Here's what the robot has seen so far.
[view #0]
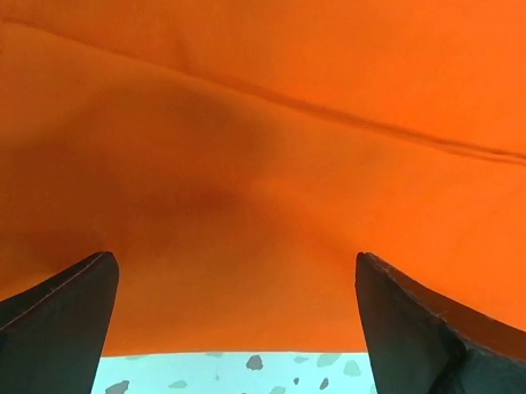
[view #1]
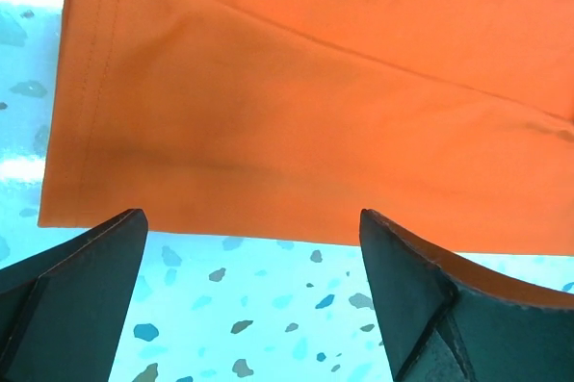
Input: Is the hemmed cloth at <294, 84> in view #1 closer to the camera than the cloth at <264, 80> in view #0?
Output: No
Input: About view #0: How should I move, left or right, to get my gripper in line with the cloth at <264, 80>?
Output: Right
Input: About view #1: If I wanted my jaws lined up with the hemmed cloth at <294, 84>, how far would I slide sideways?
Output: 2.2cm to the right
